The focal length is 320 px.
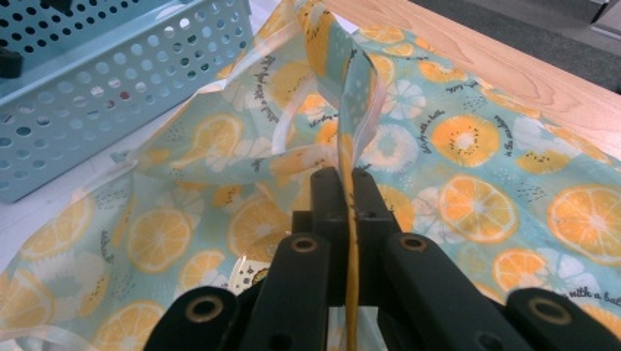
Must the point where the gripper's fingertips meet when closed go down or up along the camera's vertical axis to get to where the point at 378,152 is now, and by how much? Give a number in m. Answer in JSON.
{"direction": "up", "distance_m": 0.024}

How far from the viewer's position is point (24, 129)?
0.784 feet

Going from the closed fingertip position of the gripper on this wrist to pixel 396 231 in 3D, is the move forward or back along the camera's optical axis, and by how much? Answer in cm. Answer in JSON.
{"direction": "back", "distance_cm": 3.3}

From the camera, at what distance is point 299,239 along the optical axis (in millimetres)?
75

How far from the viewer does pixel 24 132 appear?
0.789 feet

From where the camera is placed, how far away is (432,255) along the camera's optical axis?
68 mm

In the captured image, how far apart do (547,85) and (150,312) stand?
382 millimetres

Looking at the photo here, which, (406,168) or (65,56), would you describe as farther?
(65,56)

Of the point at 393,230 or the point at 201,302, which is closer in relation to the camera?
the point at 201,302

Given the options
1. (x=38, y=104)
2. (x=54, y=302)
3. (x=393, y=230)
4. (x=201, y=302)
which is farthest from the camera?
(x=38, y=104)

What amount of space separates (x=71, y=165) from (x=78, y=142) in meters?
0.026

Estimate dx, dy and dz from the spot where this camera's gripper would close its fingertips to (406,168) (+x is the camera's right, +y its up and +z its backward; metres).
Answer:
(0.064, 0.011, -0.127)

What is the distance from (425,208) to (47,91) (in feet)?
0.935

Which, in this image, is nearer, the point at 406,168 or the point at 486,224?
the point at 486,224

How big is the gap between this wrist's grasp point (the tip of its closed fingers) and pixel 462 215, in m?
0.141

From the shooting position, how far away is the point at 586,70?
110.2cm

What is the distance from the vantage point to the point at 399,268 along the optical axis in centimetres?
6.5

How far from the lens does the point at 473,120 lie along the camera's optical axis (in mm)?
252

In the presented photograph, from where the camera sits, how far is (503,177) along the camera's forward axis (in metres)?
0.225

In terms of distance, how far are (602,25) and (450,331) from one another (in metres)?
1.698

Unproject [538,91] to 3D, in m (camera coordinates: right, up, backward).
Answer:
(0.213, 0.078, -0.294)

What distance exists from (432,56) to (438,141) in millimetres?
112

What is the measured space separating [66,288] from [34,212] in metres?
0.099

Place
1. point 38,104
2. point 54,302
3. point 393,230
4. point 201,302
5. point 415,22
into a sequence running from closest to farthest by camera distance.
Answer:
point 201,302, point 393,230, point 54,302, point 38,104, point 415,22

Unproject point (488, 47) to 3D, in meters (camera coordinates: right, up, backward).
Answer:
(0.189, 0.135, -0.335)

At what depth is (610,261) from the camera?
19.0cm

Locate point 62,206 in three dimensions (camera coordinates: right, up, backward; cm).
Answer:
(-20.8, -2.7, -26.6)
